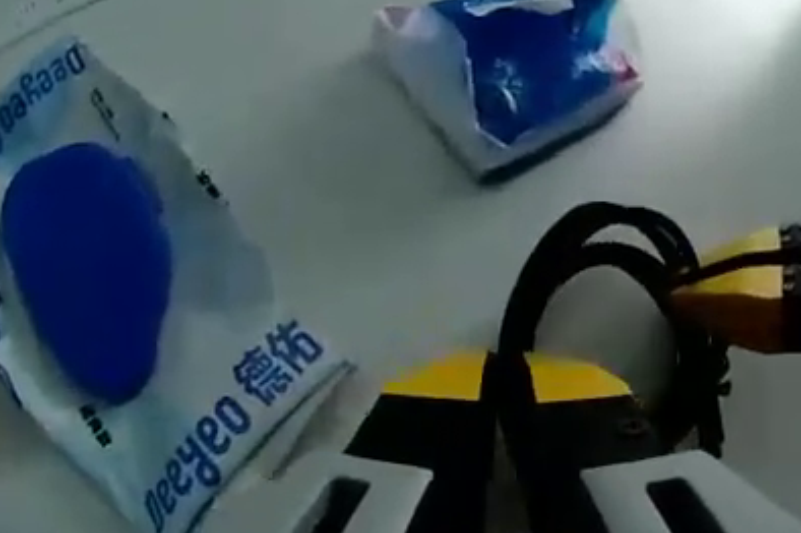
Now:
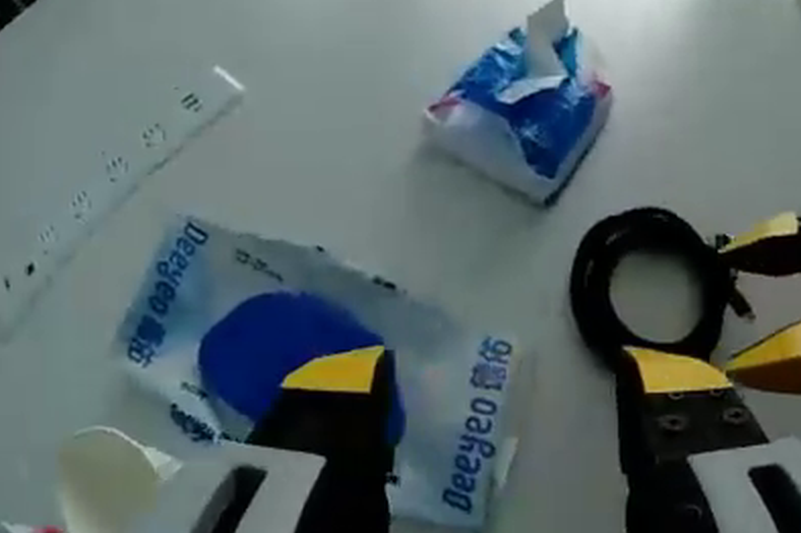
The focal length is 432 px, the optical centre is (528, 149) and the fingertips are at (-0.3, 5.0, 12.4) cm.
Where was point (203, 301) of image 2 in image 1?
[47, 133]
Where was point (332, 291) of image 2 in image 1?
[156, 173]
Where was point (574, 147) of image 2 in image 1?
[556, 120]
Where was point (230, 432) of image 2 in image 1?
out of view
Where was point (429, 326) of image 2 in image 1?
[232, 265]
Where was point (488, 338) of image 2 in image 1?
[293, 324]
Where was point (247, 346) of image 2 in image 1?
[48, 195]
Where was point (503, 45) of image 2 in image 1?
out of view
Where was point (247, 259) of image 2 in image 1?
[99, 102]
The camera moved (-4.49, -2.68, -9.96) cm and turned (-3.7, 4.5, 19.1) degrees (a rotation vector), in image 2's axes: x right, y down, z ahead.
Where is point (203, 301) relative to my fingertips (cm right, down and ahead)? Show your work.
Same point in image 1: (47, 133)
Lens distortion: too large to triangulate
Depth by eye: about 19.1 cm
Right of the camera: about -19.3 cm
Down from the camera: about 9.0 cm
From the fingertips = (right, down, depth) - fingertips = (-19.3, 9.0, 19.1) - (-0.3, 5.0, 12.4) = (-19.0, 4.0, 6.7) cm
Would closing now pinch that exact spot? no
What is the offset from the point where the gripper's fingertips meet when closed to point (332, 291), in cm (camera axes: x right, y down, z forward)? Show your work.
Same point in image 1: (156, 173)
Lens distortion: too large to triangulate
Depth by eye: about 22.0 cm
Right of the camera: about -11.3 cm
Down from the camera: about 8.1 cm
From the fingertips = (right, down, depth) - fingertips = (-11.3, 8.1, 22.0) - (-0.3, 5.0, 12.4) = (-11.0, 3.1, 9.6) cm
Would closing now pinch that exact spot? no
